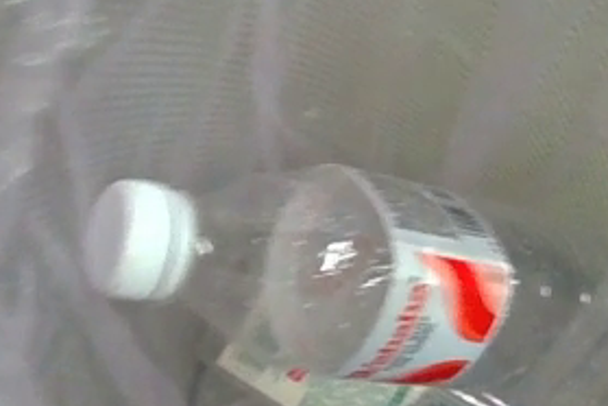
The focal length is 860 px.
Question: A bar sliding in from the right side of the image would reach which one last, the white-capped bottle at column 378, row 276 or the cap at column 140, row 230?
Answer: The cap.

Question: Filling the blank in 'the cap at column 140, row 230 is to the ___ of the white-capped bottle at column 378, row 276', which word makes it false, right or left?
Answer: Right.

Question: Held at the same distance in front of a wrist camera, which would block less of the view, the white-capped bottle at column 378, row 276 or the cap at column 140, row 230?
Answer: The cap.

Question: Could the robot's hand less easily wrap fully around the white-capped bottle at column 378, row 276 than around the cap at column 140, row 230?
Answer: Yes.

